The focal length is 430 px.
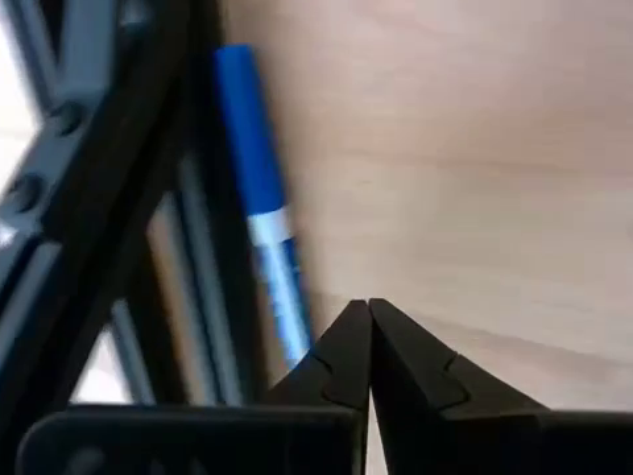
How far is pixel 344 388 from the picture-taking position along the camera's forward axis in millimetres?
61

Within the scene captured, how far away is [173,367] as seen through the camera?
0.196 m

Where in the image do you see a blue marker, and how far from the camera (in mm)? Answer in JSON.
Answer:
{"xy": [255, 218], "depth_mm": 130}

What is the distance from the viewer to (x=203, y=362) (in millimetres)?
162

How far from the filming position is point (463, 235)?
110 millimetres

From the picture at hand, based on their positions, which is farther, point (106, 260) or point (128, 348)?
point (128, 348)

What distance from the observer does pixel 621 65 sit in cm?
8.2

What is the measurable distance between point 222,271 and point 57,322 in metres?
0.054

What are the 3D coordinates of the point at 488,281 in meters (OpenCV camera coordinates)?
(0.045, 0.012, 0.112)

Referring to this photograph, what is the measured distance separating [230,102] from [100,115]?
0.114 feet

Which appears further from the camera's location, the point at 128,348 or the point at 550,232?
the point at 128,348

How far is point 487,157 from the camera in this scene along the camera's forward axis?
100 millimetres

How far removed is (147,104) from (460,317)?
0.100 m

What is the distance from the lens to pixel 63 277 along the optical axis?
0.092m

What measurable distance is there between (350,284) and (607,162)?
7.4 centimetres

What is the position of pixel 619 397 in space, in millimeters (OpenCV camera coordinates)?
(76, 40, 106)

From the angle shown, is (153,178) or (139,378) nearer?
(153,178)

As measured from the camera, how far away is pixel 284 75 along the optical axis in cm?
11.8

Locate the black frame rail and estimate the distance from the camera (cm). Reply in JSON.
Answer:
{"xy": [127, 198], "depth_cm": 10.5}
